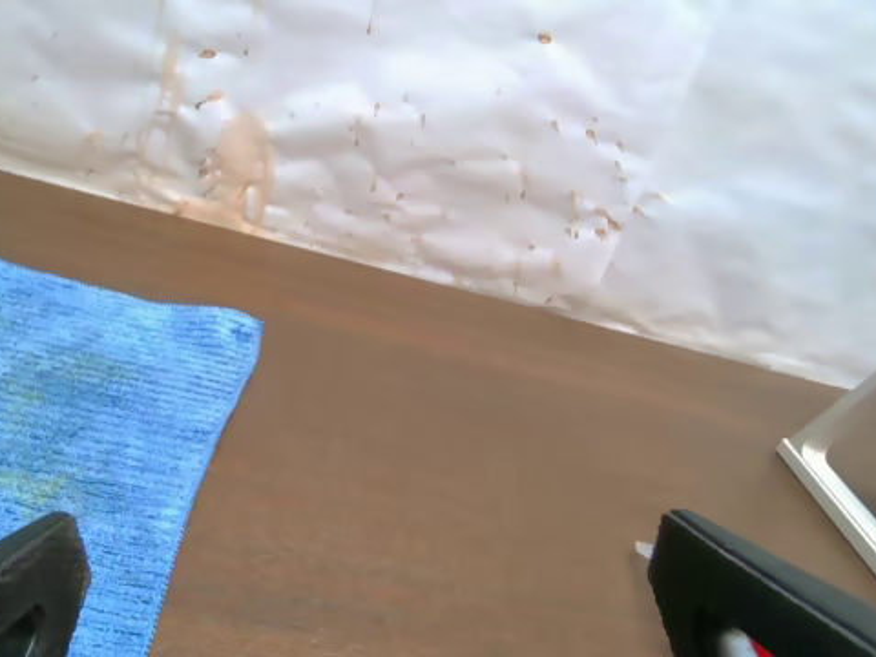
Query: The blue cloth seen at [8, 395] - right of the hand or not? Answer yes or no.
Result: No
Query: How far does the TCP still need to travel forward to reach the level of the blue cloth (cm)? Reply in plain English.
Result: Roughly 19.2 cm.
